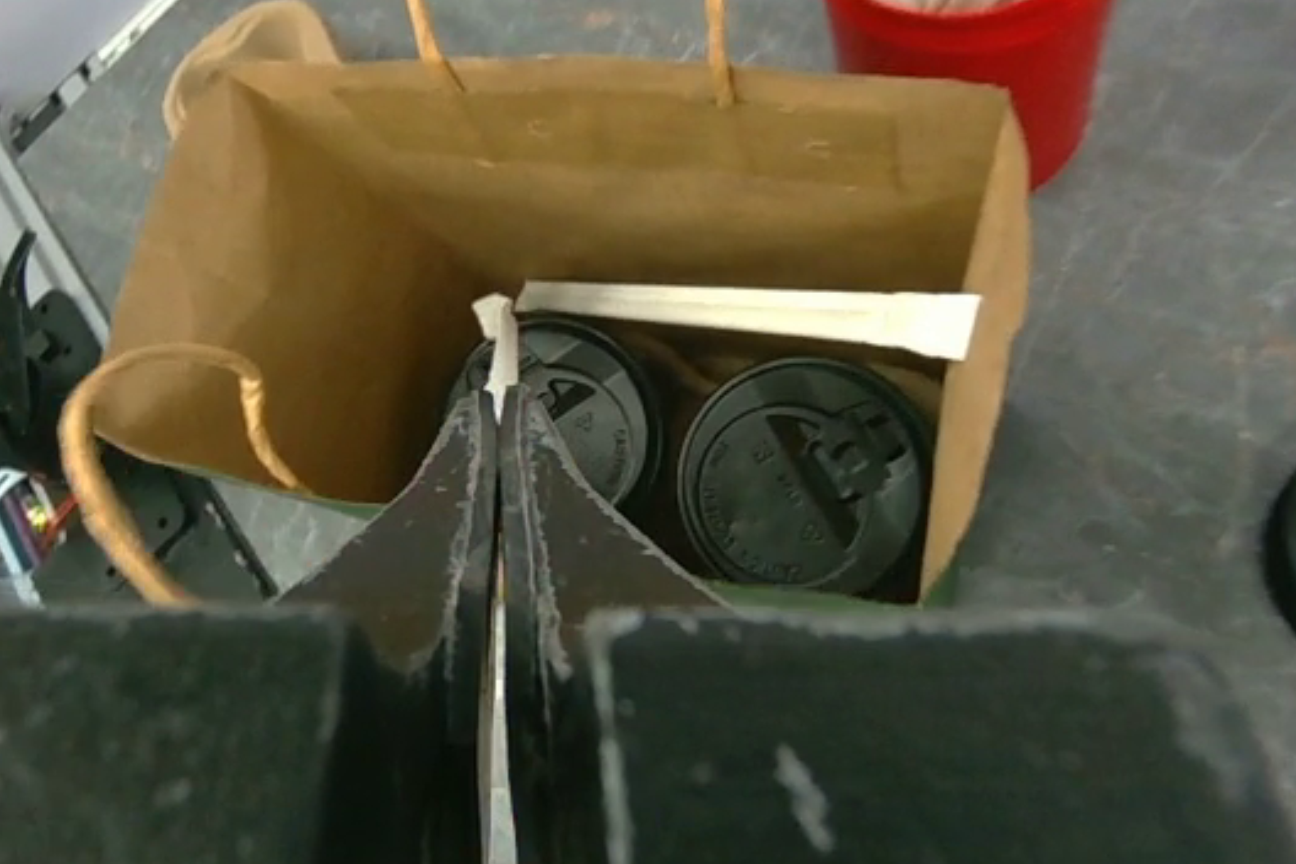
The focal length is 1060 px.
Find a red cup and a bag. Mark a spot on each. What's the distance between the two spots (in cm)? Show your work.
Red cup: at (1027, 45), depth ≈ 36.8 cm
Bag: at (376, 187), depth ≈ 36.3 cm
Difference in the image plane ≈ 23.1 cm
Depth difference = 36.8 - 36.3 = 0.5 cm
Distance = √(difference in the image plane² + depth difference²) = √(23.1² + 0.5²) = 23.1 cm
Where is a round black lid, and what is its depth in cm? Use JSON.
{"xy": [580, 371], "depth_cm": 39.3}
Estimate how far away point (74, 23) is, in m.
0.797
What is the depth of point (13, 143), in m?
0.765
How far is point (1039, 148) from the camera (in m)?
0.445
